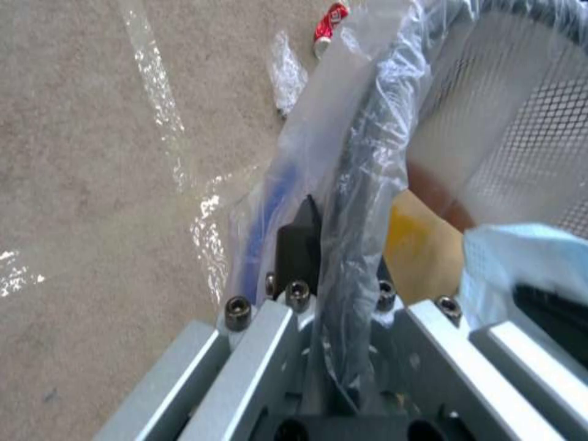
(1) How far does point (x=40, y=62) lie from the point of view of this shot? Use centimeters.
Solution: Looks like 44.6cm.
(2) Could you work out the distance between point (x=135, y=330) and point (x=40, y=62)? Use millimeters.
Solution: My estimate is 337mm.
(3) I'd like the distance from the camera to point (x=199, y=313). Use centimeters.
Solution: 45.1cm.
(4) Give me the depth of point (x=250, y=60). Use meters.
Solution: I'd say 0.623m.
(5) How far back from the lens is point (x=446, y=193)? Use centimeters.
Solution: About 19.5cm.
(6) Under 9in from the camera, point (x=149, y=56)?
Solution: No.
